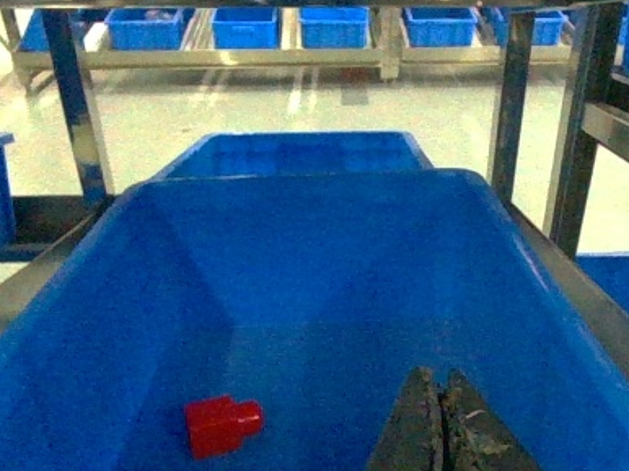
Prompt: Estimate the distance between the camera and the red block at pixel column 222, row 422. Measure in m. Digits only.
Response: 0.51

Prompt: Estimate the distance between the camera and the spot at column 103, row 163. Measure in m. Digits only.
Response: 1.10

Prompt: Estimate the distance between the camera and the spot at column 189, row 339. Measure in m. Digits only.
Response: 0.67

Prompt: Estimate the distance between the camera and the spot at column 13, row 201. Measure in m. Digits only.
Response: 1.15

